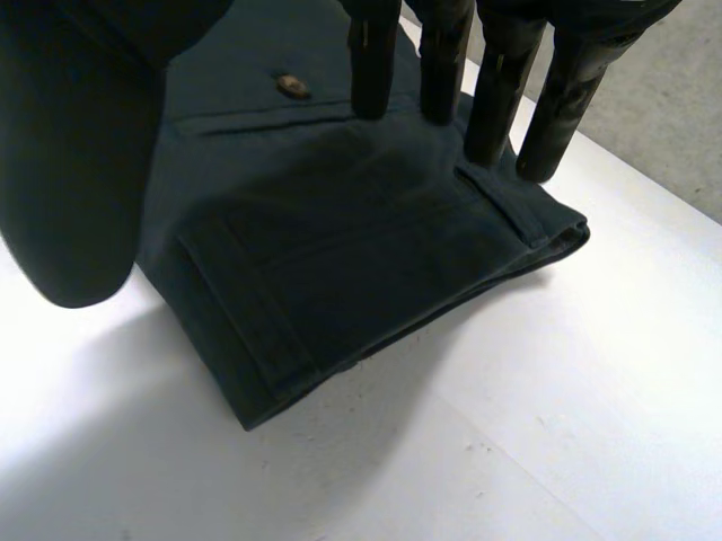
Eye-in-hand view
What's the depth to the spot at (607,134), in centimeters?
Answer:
Approximately 57.4cm.
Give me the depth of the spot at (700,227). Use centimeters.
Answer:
Around 50.9cm.
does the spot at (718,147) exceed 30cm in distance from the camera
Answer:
Yes.
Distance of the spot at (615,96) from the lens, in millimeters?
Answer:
It's about 553mm away.
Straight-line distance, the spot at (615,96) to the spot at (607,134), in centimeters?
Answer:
About 4.7cm.
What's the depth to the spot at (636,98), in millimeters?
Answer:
The camera is 543mm from the spot at (636,98).
